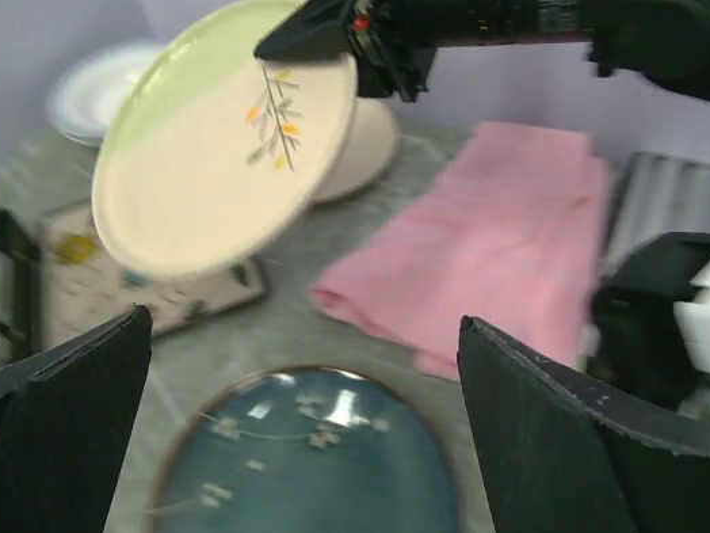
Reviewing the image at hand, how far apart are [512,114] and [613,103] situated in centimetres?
10.5

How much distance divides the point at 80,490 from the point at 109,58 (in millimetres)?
741

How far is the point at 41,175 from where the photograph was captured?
643 mm

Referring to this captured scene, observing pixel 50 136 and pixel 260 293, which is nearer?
pixel 260 293

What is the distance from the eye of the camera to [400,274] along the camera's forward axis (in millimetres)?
482

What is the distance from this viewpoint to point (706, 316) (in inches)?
11.36

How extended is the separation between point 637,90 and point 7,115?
74.4 cm

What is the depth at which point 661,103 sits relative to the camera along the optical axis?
0.544 meters

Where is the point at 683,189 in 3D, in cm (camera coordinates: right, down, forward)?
(33.2, -7.8, 55.2)

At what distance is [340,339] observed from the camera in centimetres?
47.4

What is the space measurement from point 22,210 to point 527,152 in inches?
22.82

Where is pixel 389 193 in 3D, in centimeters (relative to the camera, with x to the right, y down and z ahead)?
(3.7, -8.0, 58.0)

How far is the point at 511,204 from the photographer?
528 mm

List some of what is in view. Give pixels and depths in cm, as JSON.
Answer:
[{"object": "table", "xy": [286, 300], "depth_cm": 50.3}, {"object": "round teal plate", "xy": [313, 490], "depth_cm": 38.0}]

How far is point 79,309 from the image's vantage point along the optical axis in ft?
1.628

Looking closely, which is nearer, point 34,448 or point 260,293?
point 34,448

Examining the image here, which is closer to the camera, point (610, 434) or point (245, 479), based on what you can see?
point (610, 434)

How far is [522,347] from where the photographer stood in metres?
0.118
